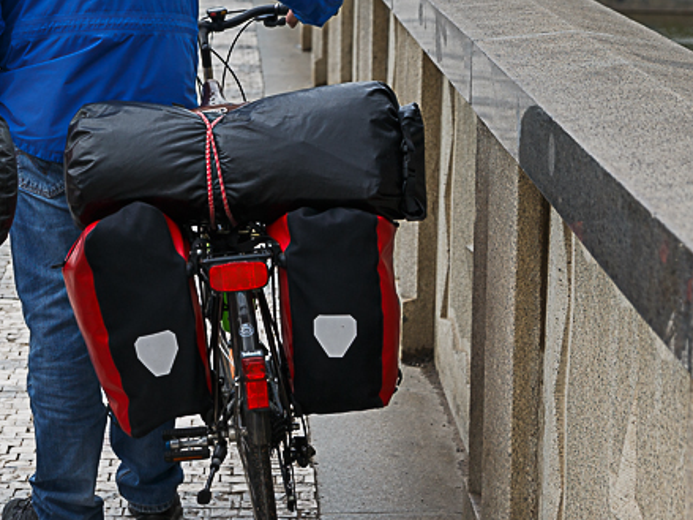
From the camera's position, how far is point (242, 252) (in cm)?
351

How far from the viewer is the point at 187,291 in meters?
3.45

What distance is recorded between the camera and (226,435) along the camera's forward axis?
380 centimetres

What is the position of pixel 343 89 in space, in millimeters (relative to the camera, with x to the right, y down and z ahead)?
(-5, -317, 3460)

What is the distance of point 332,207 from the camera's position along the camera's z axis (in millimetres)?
3463

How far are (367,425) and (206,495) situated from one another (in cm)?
104

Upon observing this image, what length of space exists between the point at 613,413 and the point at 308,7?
154 cm

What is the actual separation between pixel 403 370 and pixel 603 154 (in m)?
2.70

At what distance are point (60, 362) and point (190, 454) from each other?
353mm

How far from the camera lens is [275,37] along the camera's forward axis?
13.6 meters

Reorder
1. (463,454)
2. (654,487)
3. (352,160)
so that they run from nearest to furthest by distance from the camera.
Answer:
(654,487), (352,160), (463,454)

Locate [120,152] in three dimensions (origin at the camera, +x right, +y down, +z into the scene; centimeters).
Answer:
(-42, -20, 342)

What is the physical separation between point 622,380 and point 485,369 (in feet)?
3.37

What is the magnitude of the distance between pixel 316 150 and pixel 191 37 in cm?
61

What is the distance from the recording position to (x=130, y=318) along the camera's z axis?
343 cm

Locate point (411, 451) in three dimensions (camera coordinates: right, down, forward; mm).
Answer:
(156, 471, 4693)

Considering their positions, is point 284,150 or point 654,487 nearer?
point 654,487

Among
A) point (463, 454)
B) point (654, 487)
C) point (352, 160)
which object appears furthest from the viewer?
point (463, 454)

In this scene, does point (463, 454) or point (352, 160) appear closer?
point (352, 160)

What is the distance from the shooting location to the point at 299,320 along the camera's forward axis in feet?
11.5

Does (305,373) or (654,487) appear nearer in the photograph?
(654,487)

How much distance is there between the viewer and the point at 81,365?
3909 millimetres

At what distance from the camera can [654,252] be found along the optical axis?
2.26 meters
